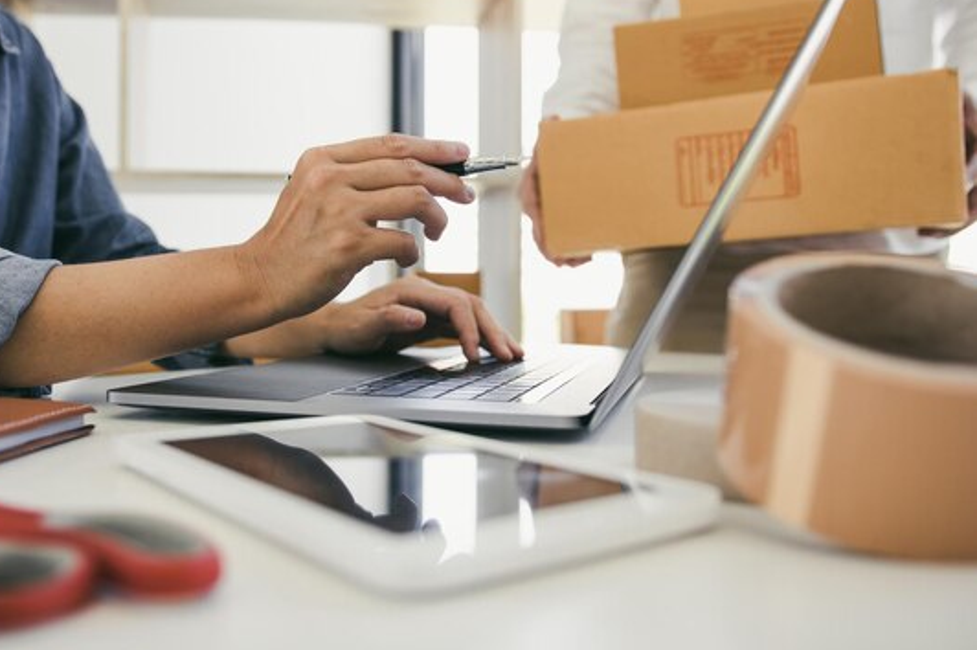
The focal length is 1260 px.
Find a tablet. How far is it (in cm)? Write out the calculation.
Pixel: (415, 500)
Edge pixels: (123, 461), (702, 527)
Size in the image = sqrt((702 - 123)^2 + (527 - 461)^2) = 583 px
Real size: about 19.4 cm
Distance from the camera = focal length * real size / size in the image = 1260 * 19.4 / 583 = 41.9 cm
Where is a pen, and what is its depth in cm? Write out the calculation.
Pixel: (476, 166)
Edge pixels: (287, 179), (529, 158)
Size in the image = sqrt((529 - 287)^2 + (179 - 158)^2) = 243 px
Real size: about 12.8 cm
Distance from the camera = focal length * real size / size in the image = 1260 * 12.8 / 243 = 66.4 cm
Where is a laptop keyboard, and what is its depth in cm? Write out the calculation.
Pixel: (465, 381)
Edge pixels: (336, 392), (572, 364)
Size in the image = sqrt((572 - 336)^2 + (392 - 364)^2) = 238 px
Real size: about 12.7 cm
Distance from the camera = focal length * real size / size in the image = 1260 * 12.7 / 238 = 67.2 cm
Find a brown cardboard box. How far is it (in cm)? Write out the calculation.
Pixel: (796, 180)
Edge pixels: (542, 188), (961, 144)
Size in the image = sqrt((961 - 542)^2 + (188 - 144)^2) = 421 px
Real size: about 30.5 cm
Distance from the camera = focal length * real size / size in the image = 1260 * 30.5 / 421 = 91.3 cm
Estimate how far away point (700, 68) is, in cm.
93.9
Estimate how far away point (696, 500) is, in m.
0.417
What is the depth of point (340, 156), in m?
0.661
